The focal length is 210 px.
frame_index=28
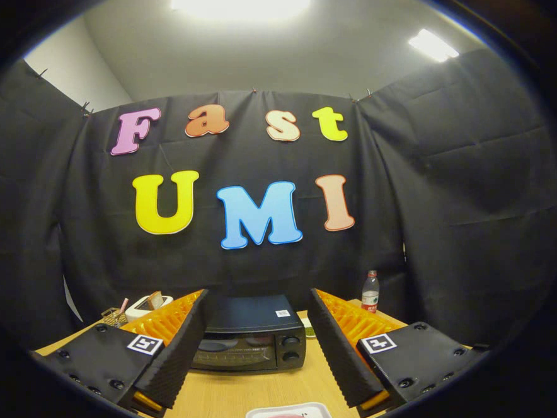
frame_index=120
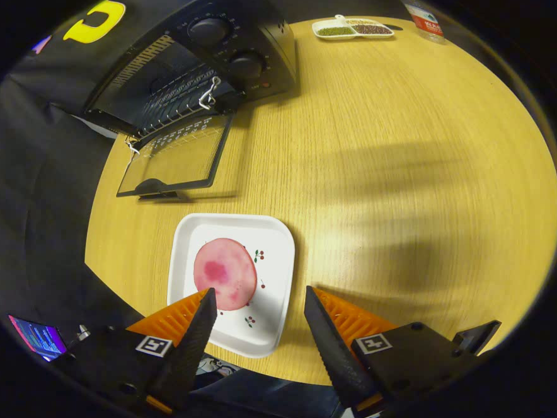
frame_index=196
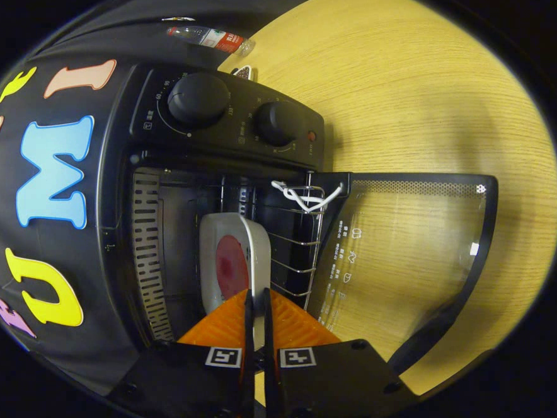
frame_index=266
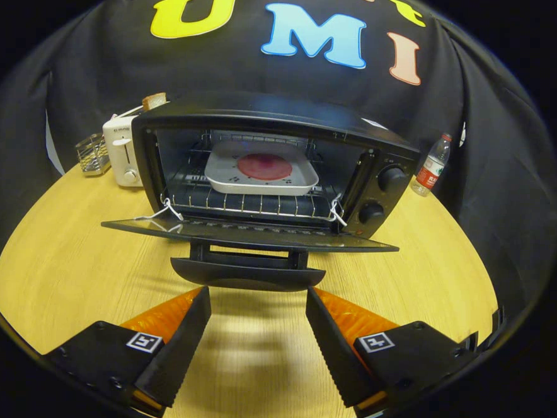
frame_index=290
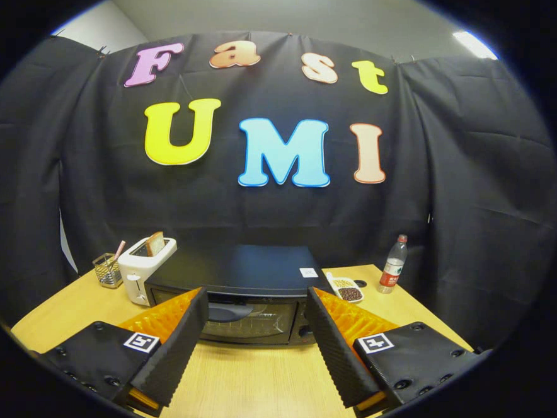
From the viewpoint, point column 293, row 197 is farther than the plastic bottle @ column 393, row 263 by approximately 29.1 cm.
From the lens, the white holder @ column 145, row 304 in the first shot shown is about 49.0 cm away.
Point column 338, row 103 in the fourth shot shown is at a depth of 58.8 cm.
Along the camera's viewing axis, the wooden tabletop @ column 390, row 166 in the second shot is 15.8 cm out.
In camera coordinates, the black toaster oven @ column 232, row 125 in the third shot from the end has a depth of 11.9 cm.
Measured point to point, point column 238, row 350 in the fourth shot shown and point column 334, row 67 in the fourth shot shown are 79.6 cm apart.
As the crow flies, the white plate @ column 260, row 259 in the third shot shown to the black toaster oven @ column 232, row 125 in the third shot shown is 10.6 cm.
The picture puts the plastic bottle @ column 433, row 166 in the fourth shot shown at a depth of 40.4 cm.
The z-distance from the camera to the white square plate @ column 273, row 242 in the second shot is 18.9 cm.
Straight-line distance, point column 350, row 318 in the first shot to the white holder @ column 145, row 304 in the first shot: 66.5 cm.
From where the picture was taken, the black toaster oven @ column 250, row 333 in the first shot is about 32.6 cm away.
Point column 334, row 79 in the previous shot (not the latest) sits 52.8 cm from the camera.
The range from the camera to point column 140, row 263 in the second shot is 28.4 cm.
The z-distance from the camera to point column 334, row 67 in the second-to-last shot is 49.8 cm.
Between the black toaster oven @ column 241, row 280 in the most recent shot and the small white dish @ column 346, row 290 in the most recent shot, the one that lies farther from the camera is the small white dish.
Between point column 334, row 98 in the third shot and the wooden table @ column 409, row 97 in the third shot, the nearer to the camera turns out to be the wooden table @ column 409, row 97 in the third shot.
